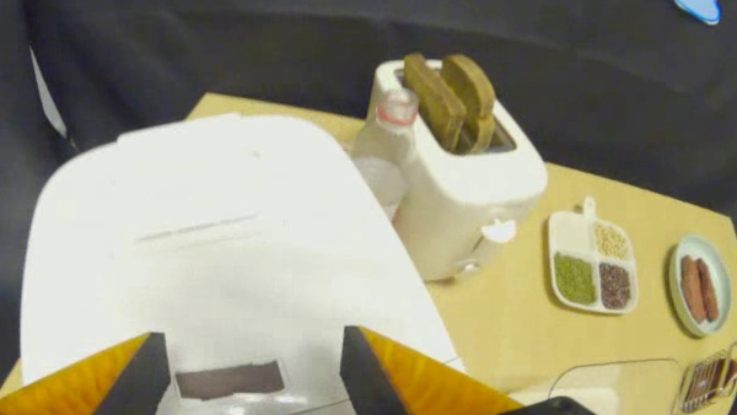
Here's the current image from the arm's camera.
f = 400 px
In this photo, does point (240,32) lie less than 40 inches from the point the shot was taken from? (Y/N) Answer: Y
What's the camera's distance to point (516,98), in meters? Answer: 0.626 meters, roughly.
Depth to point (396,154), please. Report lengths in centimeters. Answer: Estimated at 34.5 centimeters.
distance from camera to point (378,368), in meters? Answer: Depth: 0.128 meters.
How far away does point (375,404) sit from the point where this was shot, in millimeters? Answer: 116 millimeters from the camera.
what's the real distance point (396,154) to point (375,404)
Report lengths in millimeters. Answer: Roughly 262 millimeters.
